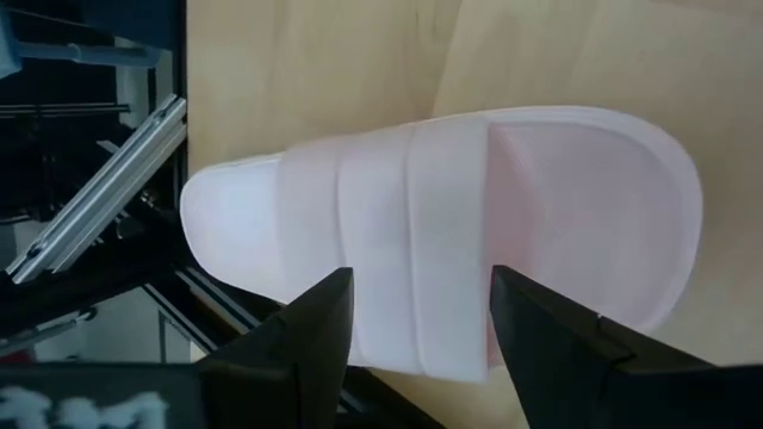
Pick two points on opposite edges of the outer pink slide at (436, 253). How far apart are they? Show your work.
True span ≈ 20.3 cm
Edges: (243, 288), (702, 206)
Span in the image = sqrt((702 - 243)^2 + (288 - 206)^2) = 466 px
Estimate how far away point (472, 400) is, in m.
0.186
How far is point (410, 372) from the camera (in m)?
0.136
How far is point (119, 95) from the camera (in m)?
1.430
